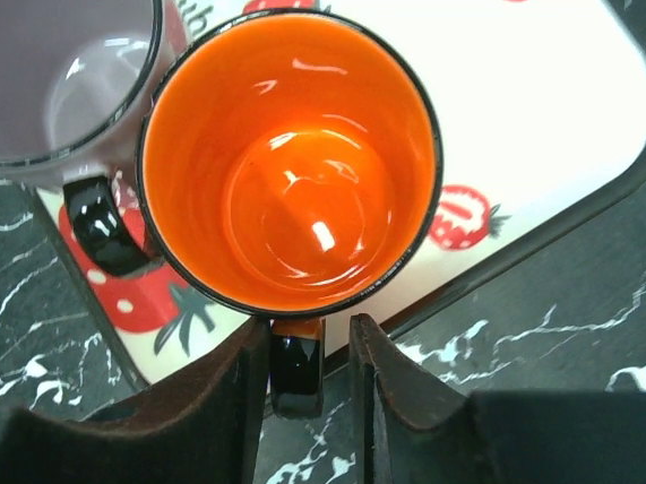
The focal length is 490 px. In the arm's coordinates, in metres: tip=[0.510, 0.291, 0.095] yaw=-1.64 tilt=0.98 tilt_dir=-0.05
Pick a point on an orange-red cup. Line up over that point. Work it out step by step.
Orange-red cup: pixel (290, 150)
Going straight down, the gripper lands at: (306, 324)
Offset right in the picture: about -0.005 m
Offset up in the picture: about 0.055 m
Picture right, in the arm's axes = (cos(yaw), sin(yaw)) = (cos(-1.64), sin(-1.64)) = (-0.069, -0.998)
Picture up, in the arm's axes = (-sin(yaw), cos(yaw)) = (0.998, -0.069)
Move = offset right * picture right + offset up * picture up = -0.005 * (-0.069, -0.998) + 0.055 * (0.998, -0.069) = (0.055, 0.001) m
Target = tip + move = (0.510, 0.291) + (0.055, 0.001) = (0.565, 0.292) m
Distance to move = sqrt(0.055^2 + 0.001^2) = 0.055 m
Lined up to begin with (within 0.02 m)? 0.055 >= 0.02, so no
